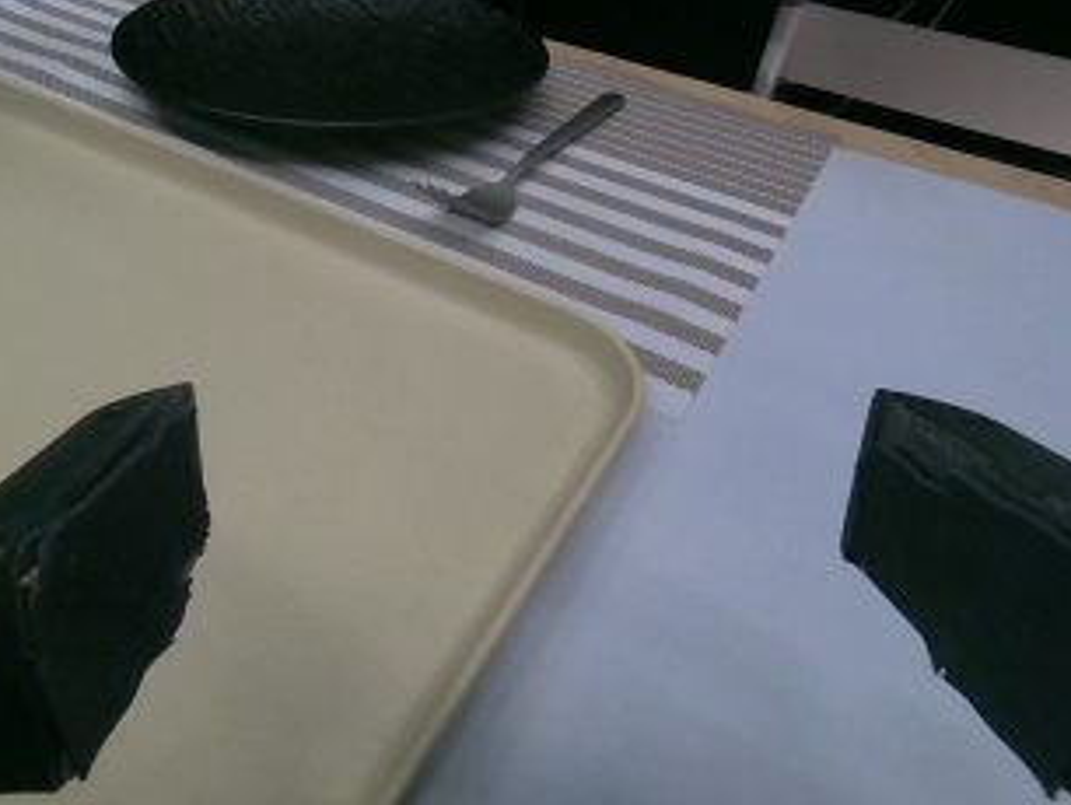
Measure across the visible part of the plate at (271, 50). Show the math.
Physical size ≈ 20.2 cm
Opposite edges: (113, 52), (544, 52)
Apparent size = 544 - 113 = 431 px
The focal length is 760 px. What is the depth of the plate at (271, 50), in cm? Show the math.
Depth = focal length * physical size / apparent size = 760 * 20.2 / 431 = 35.6 cm
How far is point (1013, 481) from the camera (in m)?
0.07
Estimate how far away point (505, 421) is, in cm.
21.2
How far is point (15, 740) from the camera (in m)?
0.06
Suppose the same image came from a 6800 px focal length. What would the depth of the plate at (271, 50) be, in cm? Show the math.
Depth = focal length * physical size / apparent size = 6800 * 20.2 / 431 = 318.7 cm
